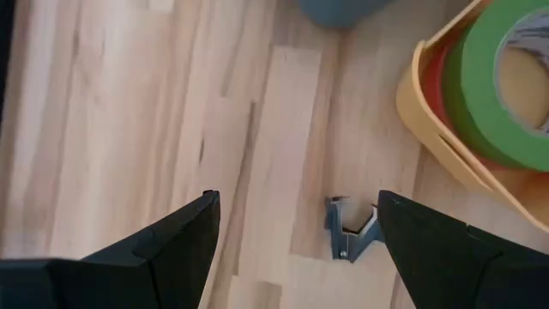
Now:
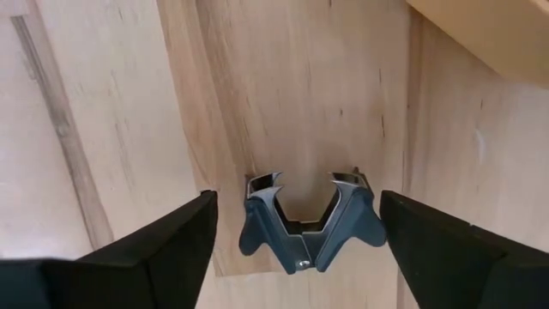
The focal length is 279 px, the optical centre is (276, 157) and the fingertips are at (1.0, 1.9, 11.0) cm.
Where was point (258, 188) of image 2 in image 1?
[334, 200]
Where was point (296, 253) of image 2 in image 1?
[342, 245]
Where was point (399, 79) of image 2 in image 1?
[412, 173]
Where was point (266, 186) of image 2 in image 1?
[338, 200]
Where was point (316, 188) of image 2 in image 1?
[358, 215]
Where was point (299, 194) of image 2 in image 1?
[349, 216]
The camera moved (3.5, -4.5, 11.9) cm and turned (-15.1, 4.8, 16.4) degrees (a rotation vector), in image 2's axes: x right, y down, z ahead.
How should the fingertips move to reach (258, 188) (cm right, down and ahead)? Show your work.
Match in image 1: (334, 200)
Lens distortion: small
Corrected for the turn = (334, 200) rotated by (15.1, -4.8, -16.4) degrees = (309, 112)
Disparity in y = 112 - 188 = -76 px
Pixels from centre = 112 - 157 = -45 px
Depth = (focal length × move down - pixels from centre × move ahead) / disparity = (279 × (-4.5) - (-45) × 11.9) / (-76) = (-1255.5 - (-535.5)) / (-76) = -720 / (-76) = 9.5 cm
Right of the camera = (x - centre x) × depth / focal length = (258 - 276) × 9.5 / 279 = -0.6 cm
Down from the camera = (y - centre y) × depth / focal length = (188 - 157) × 9.5 / 279 = 1.1 cm
Offset = (right, down, depth) - fingertips = (-0.6, 1.1, 9.5) - (1.0, 1.9, 11.0) = (-1.6, -0.8, -1.5) cm
Would the fingertips close on that exact spot? maybe
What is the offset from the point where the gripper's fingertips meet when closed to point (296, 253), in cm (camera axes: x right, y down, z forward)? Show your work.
Match in image 1: (342, 245)
Lens distortion: small
Corrected for the turn = (342, 245) rotated by (15.1, -4.8, -16.4) degrees = (327, 151)
Disparity in y = 151 - 253 = -102 px
Pixels from centre = 151 - 157 = -6 px
Depth = (focal length × move down - pixels from centre × move ahead) / disparity = (279 × (-4.5) - (-6) × 11.9) / (-102) = (-1255.5 - (-71.4)) / (-102) = -1184.1 / (-102) = 11.6 cm
Right of the camera = (x - centre x) × depth / focal length = (296 - 276) × 11.6 / 279 = 0.8 cm
Down from the camera = (y - centre y) × depth / focal length = (253 - 157) × 11.6 / 279 = 4.0 cm
Offset = (right, down, depth) - fingertips = (0.8, 4.0, 11.6) - (1.0, 1.9, 11.0) = (-0.2, 2.1, 0.6) cm
Would the fingertips close on that exact spot? no
